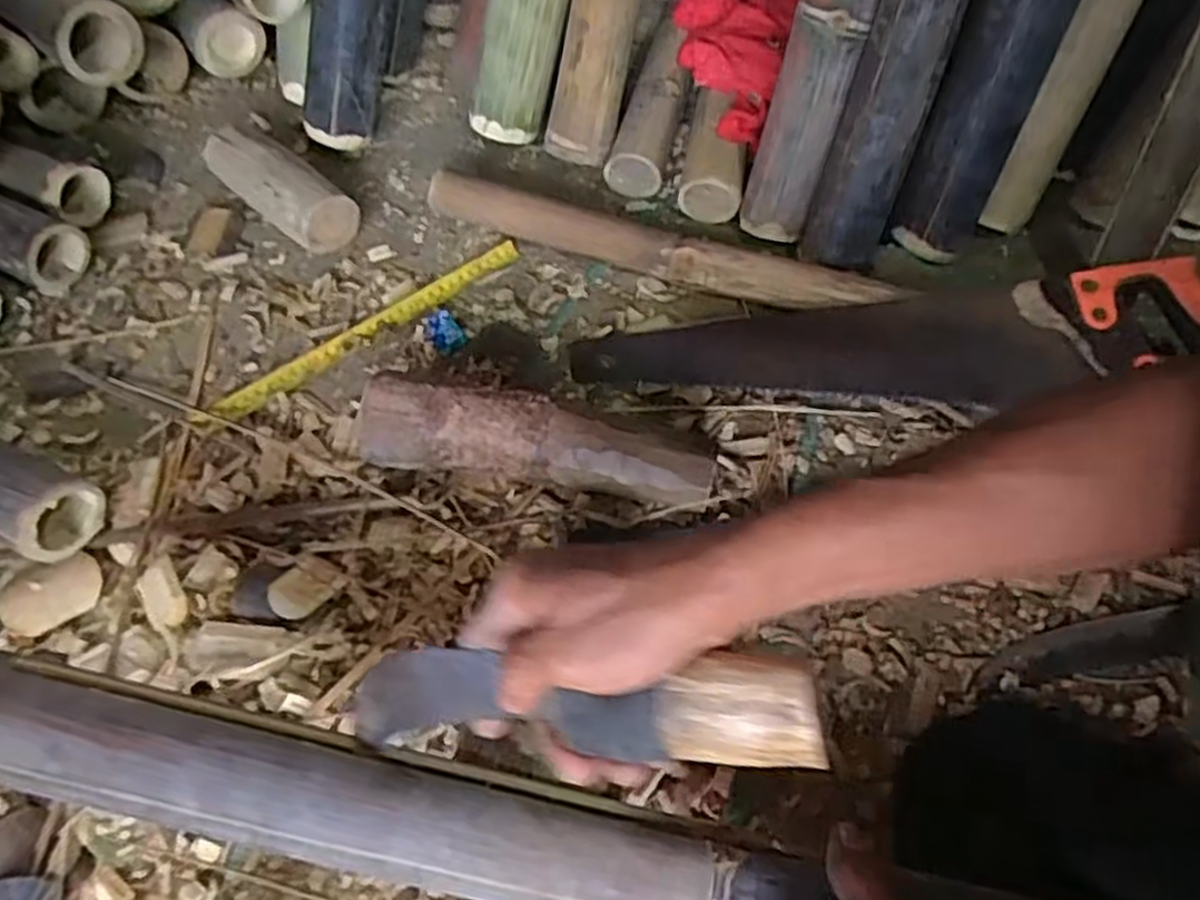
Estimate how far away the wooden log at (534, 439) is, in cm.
60.8
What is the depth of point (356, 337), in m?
0.712
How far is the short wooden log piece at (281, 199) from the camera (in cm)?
77.7
